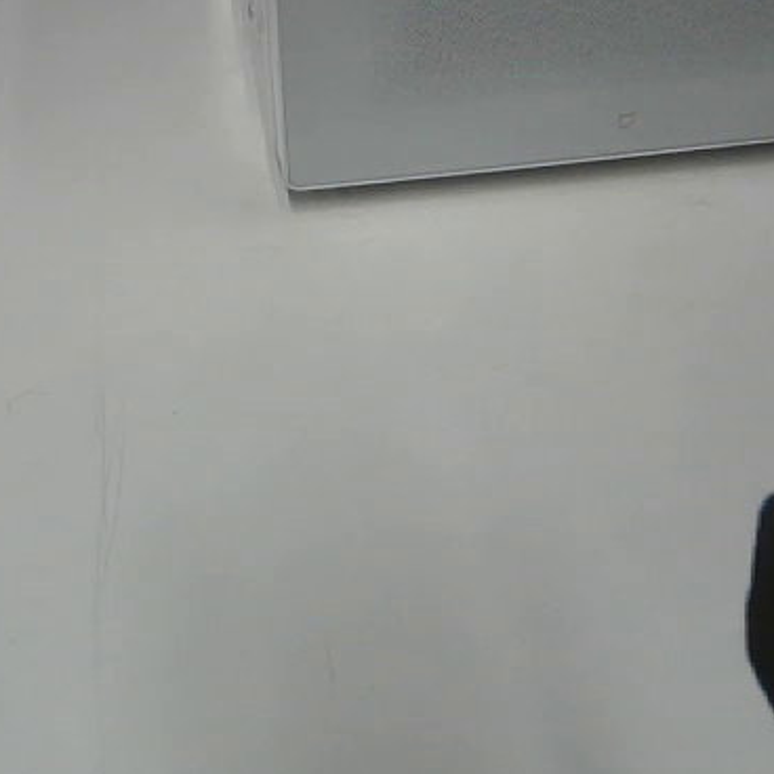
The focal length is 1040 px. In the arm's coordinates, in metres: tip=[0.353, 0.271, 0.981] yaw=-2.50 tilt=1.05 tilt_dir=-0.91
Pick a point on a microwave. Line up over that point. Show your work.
Microwave: at (451, 24)
Where the gripper would land: below the image
Error right in the image: about 0.050 m
Error up in the image: about 0.343 m
Image right, in the arm's axes = (cos(yaw), sin(yaw)) = (cos(-2.50), sin(-2.50)) = (-0.801, -0.598)
Image up, in the arm's axes = (-sin(yaw), cos(yaw)) = (0.598, -0.801)
Move = error right * image right + error up * image up = 0.050 * (-0.801, -0.598) + 0.343 * (0.598, -0.801) = (0.165, -0.305) m
New position = tip + move = (0.353, 0.271) + (0.165, -0.305) = (0.518, -0.034) m
Length of the move = sqrt(0.165^2 + (-0.305)^2) = 0.347 m
Lined up before the move (within 0.02 m)? 0.347 >= 0.02, so no
